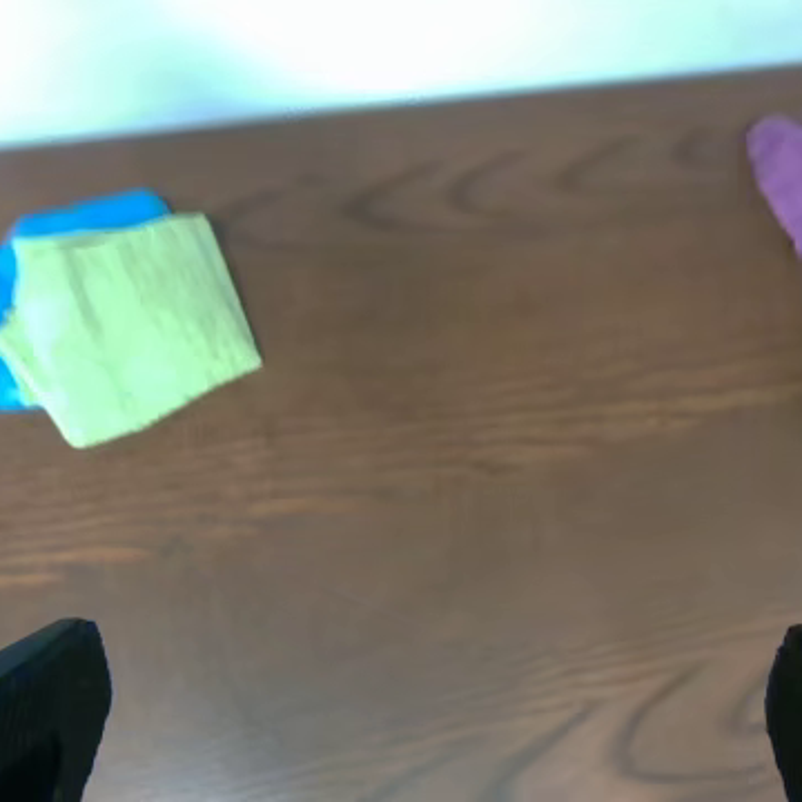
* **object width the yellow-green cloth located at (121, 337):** 6.1 in.
